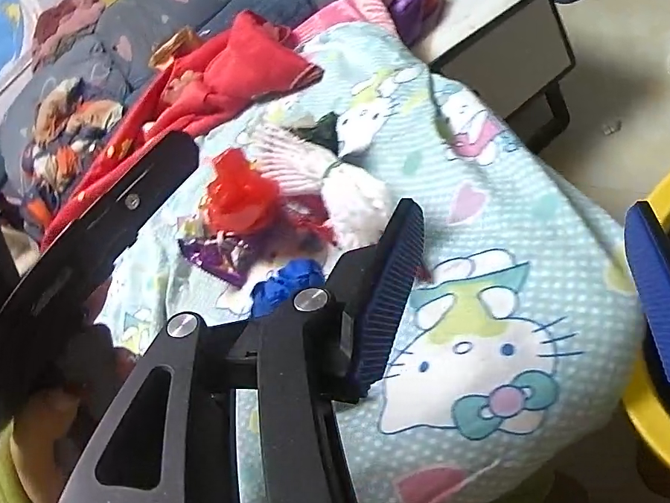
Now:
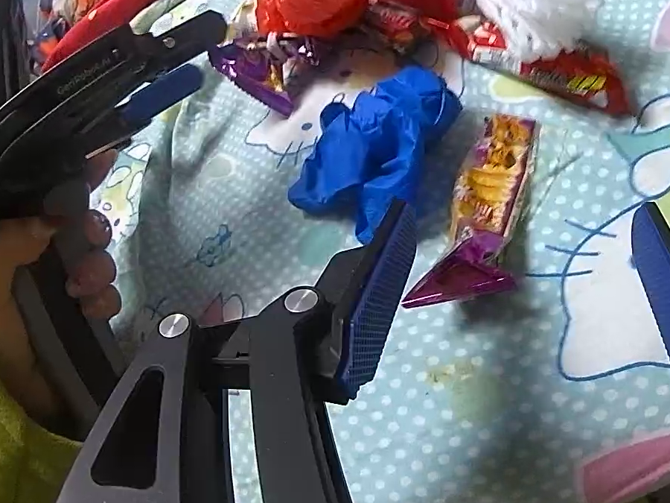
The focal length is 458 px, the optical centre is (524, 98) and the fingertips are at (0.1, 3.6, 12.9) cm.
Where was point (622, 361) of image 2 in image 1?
[410, 423]
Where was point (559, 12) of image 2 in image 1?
[363, 222]
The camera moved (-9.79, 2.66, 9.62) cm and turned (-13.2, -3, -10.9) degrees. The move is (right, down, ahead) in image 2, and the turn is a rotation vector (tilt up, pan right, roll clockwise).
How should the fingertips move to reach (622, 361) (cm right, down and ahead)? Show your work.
Match in image 1: (410, 423)
Lens distortion: too large to triangulate
Depth: about 11.3 cm
Right of the camera: about 2.8 cm
Down from the camera: about 7.5 cm
Offset = (right, down, depth) - fingertips = (2.8, 7.5, 11.3) - (0.1, 3.6, 12.9) = (2.7, 3.9, -1.6) cm
Between the fingers? no
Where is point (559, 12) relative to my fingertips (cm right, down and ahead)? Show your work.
Match in image 1: (363, 222)
Lens distortion: too large to triangulate
Depth: about 16.0 cm
Right of the camera = (x - centre x) * depth / focal length = (559 - 524) * 16.0 / 458 = 1.2 cm
Down from the camera = (y - centre y) * depth / focal length = (12 - 98) * 16.0 / 458 = -3.0 cm
Offset = (right, down, depth) - fingertips = (1.2, -3.0, 16.0) - (0.1, 3.6, 12.9) = (1.1, -6.6, 3.1) cm
Between the fingers? no
